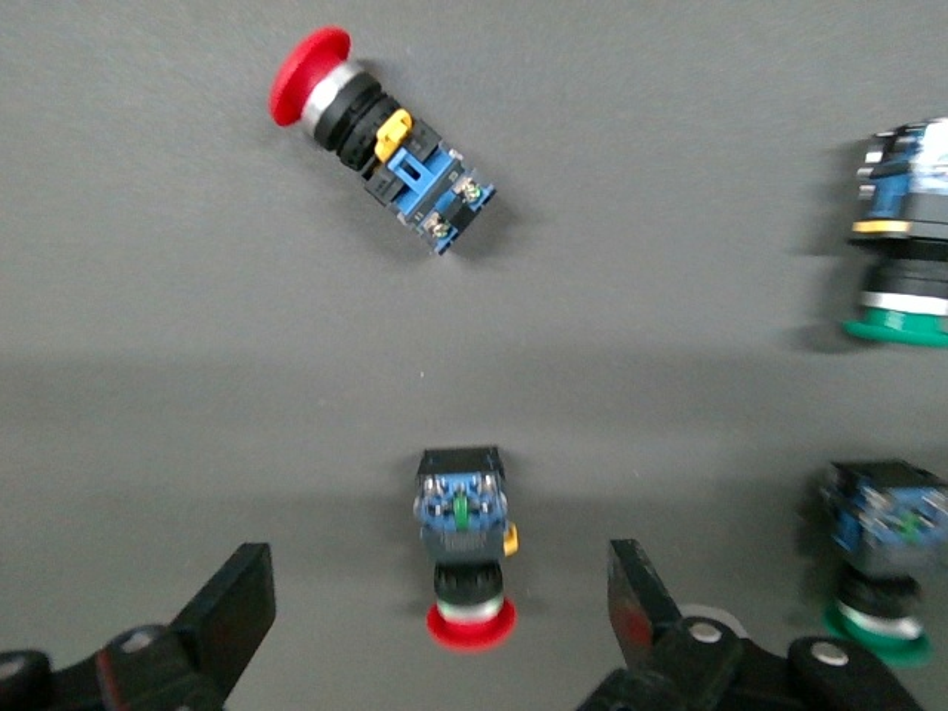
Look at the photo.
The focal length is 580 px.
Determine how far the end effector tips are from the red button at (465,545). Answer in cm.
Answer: Approx. 6.3 cm
